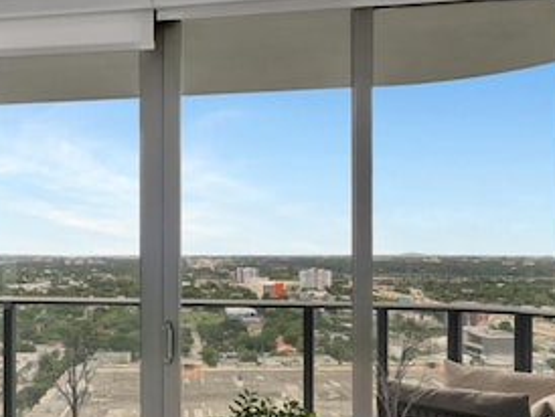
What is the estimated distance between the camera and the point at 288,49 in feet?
11.2

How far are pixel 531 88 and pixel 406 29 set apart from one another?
60cm

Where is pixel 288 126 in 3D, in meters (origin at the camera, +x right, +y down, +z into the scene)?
(0.04, -0.36, 3.38)

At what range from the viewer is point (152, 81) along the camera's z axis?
11.3 ft

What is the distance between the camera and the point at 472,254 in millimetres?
3252

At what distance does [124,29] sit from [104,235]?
96cm

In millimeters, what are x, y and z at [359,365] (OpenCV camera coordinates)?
(362, 712, 3263)

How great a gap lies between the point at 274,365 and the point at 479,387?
2.95 ft

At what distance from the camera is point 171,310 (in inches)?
132

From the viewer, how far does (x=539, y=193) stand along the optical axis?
329 centimetres

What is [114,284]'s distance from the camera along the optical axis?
3.40m

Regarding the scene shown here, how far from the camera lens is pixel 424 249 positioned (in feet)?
10.8

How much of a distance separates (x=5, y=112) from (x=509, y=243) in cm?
245

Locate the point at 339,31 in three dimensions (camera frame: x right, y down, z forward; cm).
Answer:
(26, -78, 340)

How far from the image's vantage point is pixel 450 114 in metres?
3.32

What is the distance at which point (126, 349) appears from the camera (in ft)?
11.1

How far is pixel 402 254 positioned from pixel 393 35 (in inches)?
38.2

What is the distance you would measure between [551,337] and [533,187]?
0.65 meters
